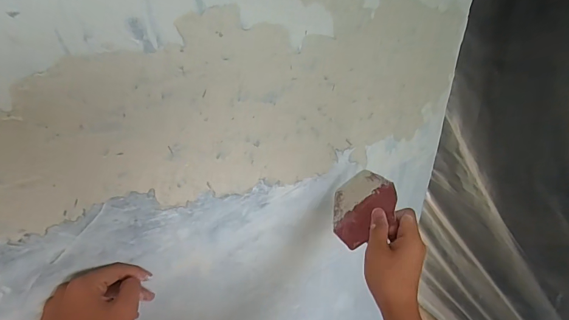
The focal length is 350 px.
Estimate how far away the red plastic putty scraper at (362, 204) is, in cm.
46.5
